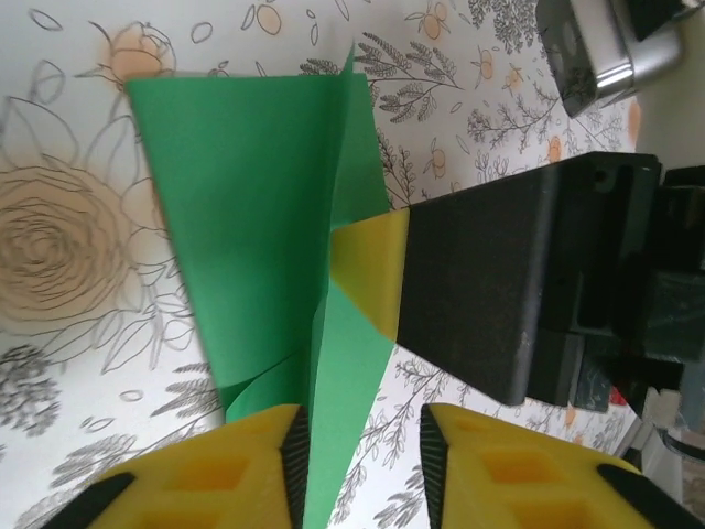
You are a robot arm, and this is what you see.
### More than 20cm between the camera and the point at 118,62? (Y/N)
N

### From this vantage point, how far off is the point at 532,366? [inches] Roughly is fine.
about 4in

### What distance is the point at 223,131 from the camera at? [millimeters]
about 133mm

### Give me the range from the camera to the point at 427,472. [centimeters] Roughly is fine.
about 9cm

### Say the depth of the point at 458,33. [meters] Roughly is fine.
about 0.21m

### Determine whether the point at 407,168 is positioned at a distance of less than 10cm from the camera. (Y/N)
N

